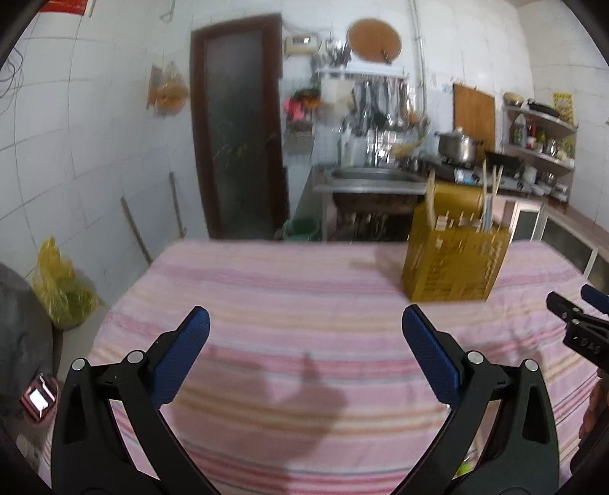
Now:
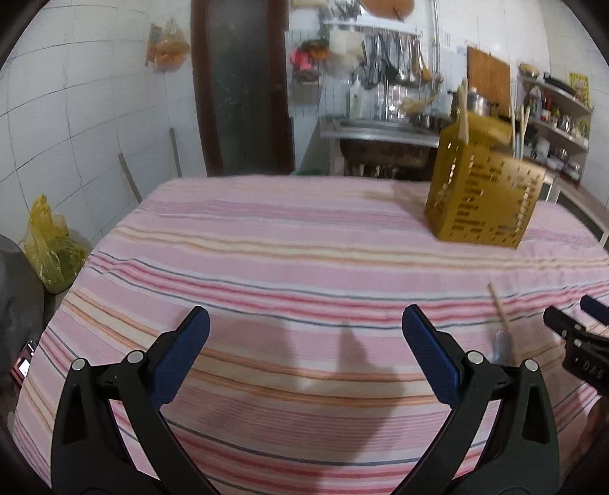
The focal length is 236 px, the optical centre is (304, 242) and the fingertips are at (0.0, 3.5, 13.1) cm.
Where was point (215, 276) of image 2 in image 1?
[225, 341]
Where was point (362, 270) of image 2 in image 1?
[343, 337]
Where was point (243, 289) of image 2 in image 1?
[246, 352]
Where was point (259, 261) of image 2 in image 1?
[260, 330]
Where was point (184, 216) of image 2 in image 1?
[194, 283]
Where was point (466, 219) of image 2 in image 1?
[435, 283]
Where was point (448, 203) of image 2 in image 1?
[418, 274]
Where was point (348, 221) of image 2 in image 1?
[334, 290]
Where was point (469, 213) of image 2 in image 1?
[438, 278]
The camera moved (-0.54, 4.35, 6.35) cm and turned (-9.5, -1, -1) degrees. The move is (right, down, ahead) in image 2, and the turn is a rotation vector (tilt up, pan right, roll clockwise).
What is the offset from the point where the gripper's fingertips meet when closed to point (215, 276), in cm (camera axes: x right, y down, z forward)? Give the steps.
Match in image 1: (225, 341)
Lens distortion: too large to triangulate
Depth by eye: about 22.0 cm
Right of the camera: about -8.8 cm
Down from the camera: about 3.4 cm
From the fingertips = (right, down, depth) - fingertips = (-8.8, 3.4, 22.0) - (0.0, 3.5, 13.1) = (-8.8, -0.1, 8.9) cm
Between the fingers? no
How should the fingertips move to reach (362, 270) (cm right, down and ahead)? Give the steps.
Match in image 1: (343, 337)
Lens distortion: too large to triangulate
Depth by eye: about 22.6 cm
Right of the camera: about 5.7 cm
Down from the camera: about 2.8 cm
From the fingertips = (right, down, depth) - fingertips = (5.7, 2.8, 22.6) - (0.0, 3.5, 13.1) = (5.7, -0.7, 9.5) cm
Between the fingers? no
